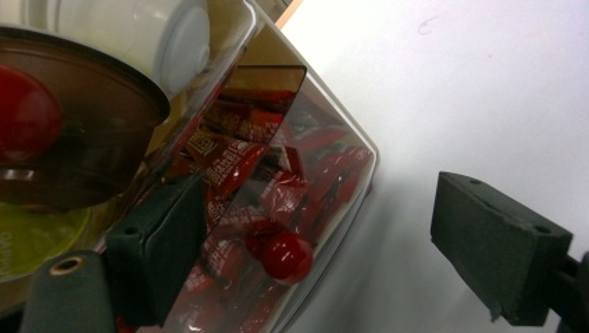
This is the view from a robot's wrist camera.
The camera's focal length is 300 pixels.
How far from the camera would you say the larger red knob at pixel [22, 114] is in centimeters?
about 5.3 cm

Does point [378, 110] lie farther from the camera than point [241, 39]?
yes

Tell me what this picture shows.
Dark gripper jaws are held open near a clear plastic container with a shiny red ball knob and red packets inside, next to small brown, white and green pod-like items.

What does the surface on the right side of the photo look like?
It is a plain, smooth white surface with a small faint mark near the top.

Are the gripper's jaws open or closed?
The gripper's jaws are open, with a wide gap between them.

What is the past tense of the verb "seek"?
The past tense of "seek" is "sought".

